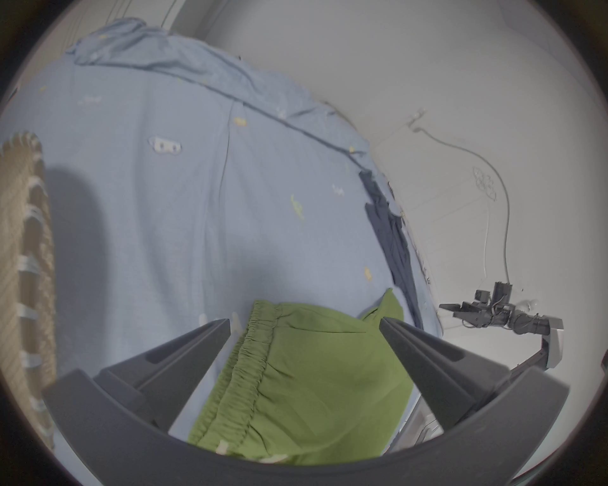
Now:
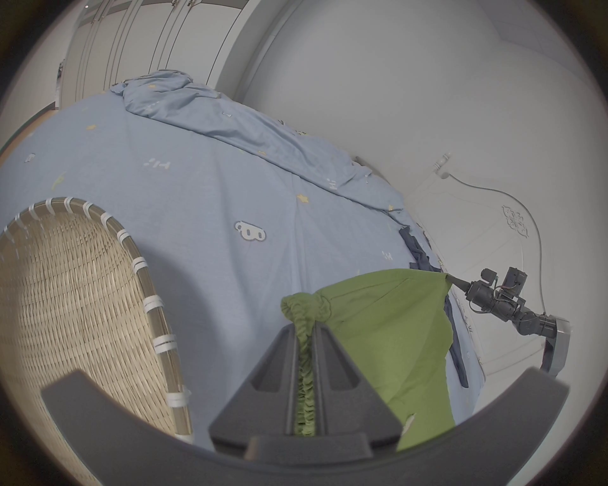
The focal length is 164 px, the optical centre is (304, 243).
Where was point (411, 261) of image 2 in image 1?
[368, 202]
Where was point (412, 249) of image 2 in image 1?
[371, 192]
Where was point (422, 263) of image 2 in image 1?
[381, 206]
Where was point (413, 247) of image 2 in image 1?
[372, 191]
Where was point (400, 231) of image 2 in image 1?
[360, 174]
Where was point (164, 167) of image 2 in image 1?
[96, 101]
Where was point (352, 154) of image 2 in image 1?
[321, 98]
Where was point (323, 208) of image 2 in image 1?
[264, 132]
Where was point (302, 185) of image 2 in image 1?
[243, 111]
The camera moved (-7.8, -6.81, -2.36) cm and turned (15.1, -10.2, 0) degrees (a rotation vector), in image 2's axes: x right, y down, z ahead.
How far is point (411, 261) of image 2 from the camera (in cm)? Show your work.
Match in image 1: (368, 202)
Lens distortion: too large to triangulate
Depth ≈ 57.5 cm
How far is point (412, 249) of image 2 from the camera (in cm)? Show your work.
Match in image 1: (371, 192)
Lens distortion: too large to triangulate
Depth ≈ 62.5 cm
